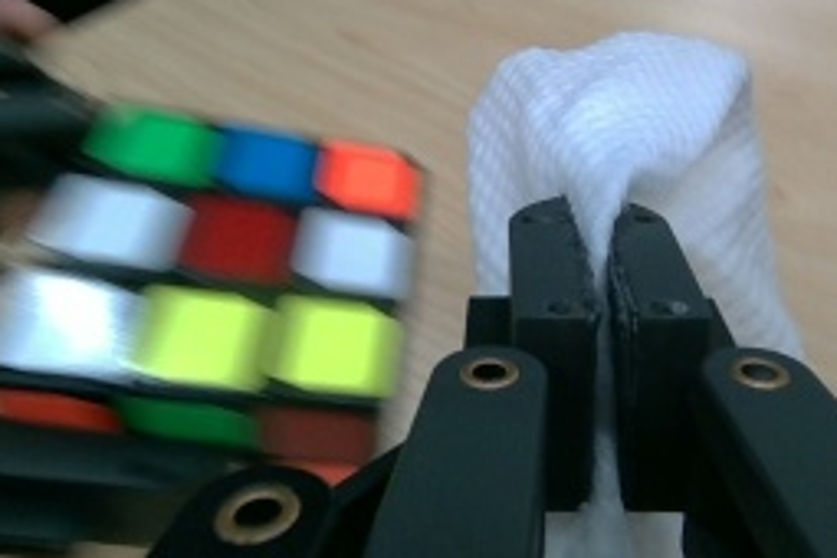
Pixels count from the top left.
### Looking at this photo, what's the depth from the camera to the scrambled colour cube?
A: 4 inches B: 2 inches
A

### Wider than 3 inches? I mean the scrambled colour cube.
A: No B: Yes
A

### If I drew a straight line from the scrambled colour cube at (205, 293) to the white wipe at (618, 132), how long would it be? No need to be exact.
3 inches

